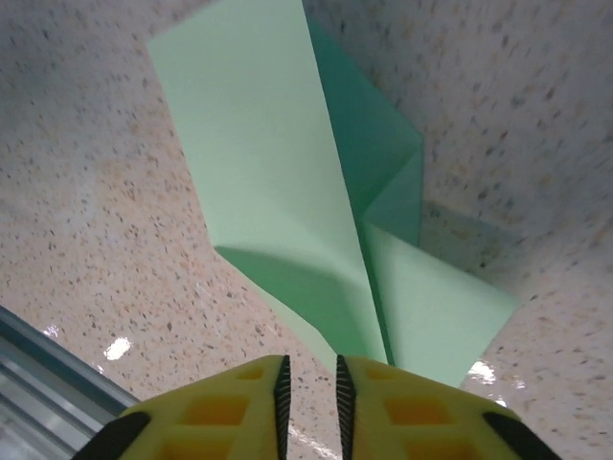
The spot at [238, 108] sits 14.1 cm from the camera.
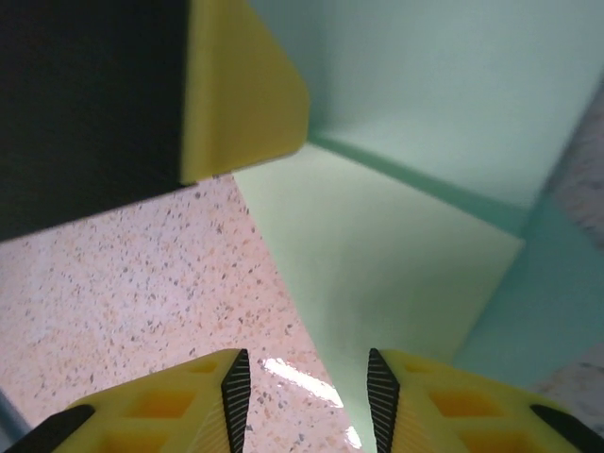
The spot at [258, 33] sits 6.6 cm from the camera.
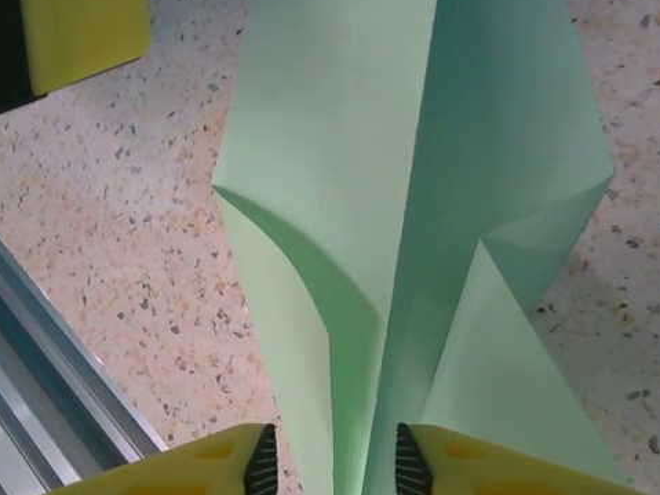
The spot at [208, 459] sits 7.4 cm from the camera.
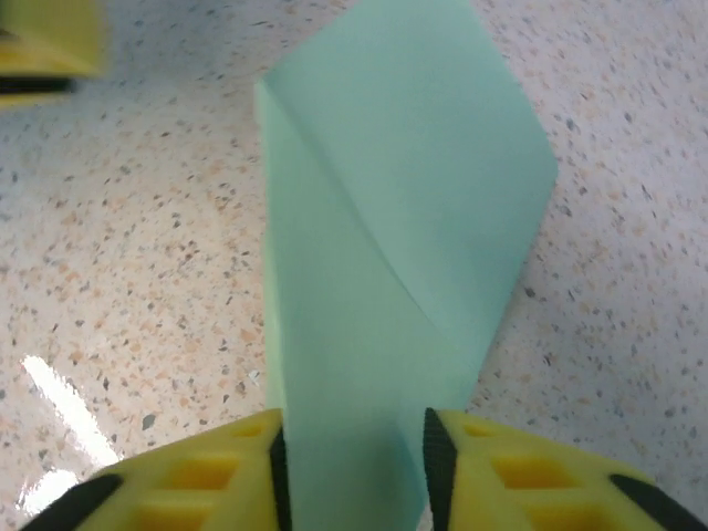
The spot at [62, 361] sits 14.1 cm from the camera.
